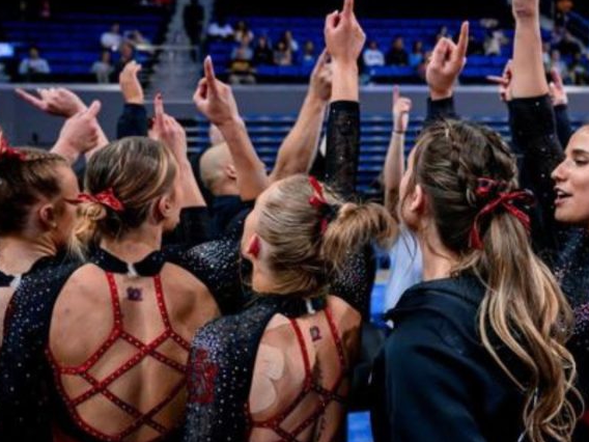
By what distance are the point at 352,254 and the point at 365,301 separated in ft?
0.97

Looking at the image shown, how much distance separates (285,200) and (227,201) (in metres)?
1.41

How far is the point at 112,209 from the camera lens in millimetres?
1872

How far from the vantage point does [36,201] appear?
2.16 metres

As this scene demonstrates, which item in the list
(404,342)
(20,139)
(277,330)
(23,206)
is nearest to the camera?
(404,342)

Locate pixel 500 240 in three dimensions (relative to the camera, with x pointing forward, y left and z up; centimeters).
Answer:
(157, -39, -4)

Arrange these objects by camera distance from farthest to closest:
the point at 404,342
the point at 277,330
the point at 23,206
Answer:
the point at 23,206 > the point at 277,330 > the point at 404,342

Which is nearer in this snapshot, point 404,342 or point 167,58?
point 404,342

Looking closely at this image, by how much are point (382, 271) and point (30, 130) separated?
512 cm

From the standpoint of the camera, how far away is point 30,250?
7.08 ft

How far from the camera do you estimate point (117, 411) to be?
1860 millimetres

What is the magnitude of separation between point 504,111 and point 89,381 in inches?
433

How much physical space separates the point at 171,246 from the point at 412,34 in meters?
12.9

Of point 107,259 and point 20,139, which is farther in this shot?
point 20,139

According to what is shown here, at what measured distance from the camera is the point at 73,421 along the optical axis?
1.88 metres

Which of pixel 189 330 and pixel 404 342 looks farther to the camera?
pixel 189 330

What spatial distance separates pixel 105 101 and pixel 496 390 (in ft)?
34.3

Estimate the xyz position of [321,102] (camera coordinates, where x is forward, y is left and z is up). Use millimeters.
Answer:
(2635, -87, 376)

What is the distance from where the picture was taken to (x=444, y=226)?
1619 millimetres

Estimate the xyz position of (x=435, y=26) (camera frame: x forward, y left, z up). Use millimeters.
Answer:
(14611, -2484, 3438)

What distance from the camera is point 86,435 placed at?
1873 mm

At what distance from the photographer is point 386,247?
190cm

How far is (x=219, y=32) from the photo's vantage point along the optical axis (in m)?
13.3
